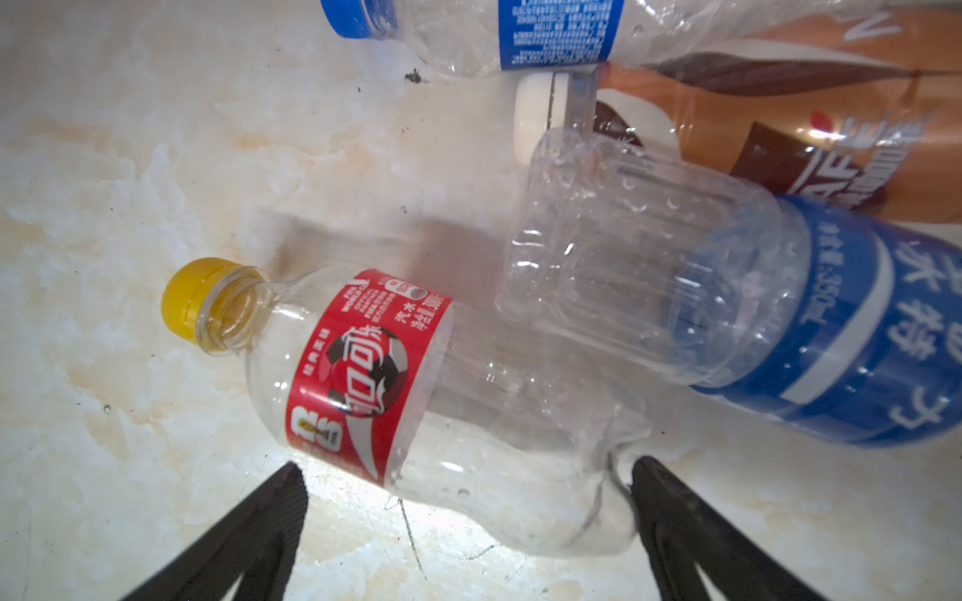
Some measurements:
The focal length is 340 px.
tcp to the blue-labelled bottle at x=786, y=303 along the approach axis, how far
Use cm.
1.1 centimeters
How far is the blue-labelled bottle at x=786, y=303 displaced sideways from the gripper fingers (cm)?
right 8.2 centimeters
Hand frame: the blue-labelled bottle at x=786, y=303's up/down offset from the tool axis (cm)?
up 4.6 centimeters
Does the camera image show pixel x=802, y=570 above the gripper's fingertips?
no
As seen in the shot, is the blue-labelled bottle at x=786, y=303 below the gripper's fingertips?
no
